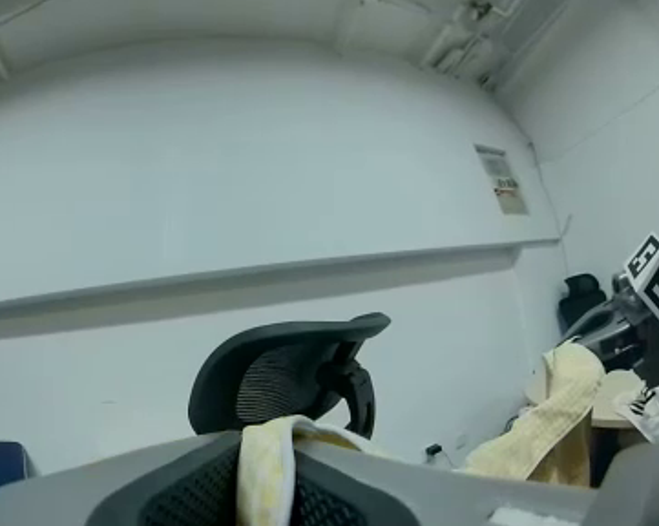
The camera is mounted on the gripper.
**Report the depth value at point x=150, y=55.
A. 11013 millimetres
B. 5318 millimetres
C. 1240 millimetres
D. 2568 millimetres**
C

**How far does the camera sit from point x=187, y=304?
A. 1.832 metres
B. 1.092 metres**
B

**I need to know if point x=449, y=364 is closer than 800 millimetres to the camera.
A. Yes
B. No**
B

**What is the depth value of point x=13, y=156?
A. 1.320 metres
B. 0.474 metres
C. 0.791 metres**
C

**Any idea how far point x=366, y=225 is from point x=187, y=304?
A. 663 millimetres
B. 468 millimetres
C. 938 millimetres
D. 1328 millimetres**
C

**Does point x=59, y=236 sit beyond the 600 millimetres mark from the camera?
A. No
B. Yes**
B

